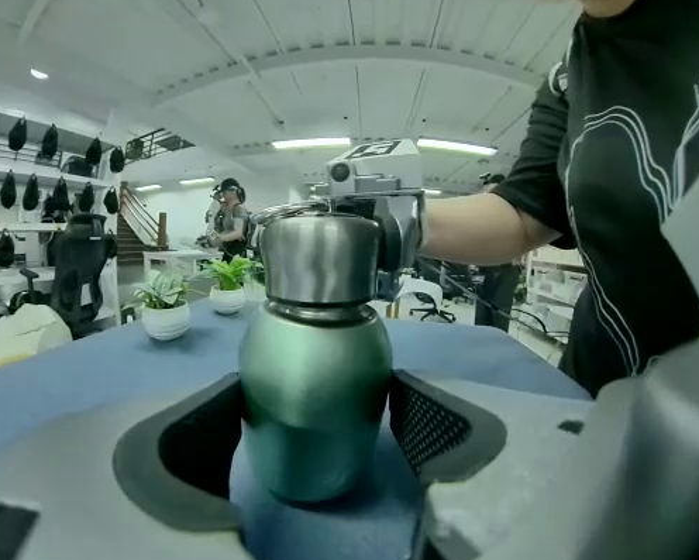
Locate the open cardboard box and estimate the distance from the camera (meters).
Not in the image
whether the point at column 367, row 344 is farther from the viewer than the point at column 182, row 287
No
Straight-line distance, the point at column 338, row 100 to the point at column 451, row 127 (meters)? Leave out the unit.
1.76
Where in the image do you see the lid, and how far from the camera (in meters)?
column 317, row 258, 0.08 metres
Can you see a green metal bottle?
Yes
